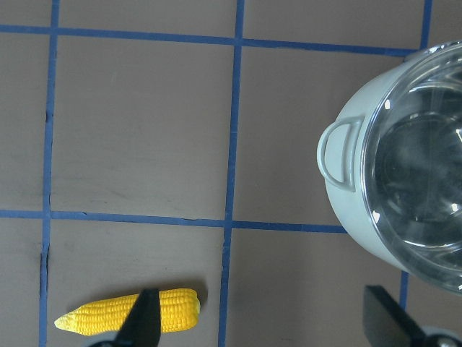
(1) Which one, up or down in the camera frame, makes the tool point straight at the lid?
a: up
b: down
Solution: a
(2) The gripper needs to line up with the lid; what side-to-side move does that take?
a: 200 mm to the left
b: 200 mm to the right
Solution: b
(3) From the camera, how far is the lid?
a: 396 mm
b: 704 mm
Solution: a
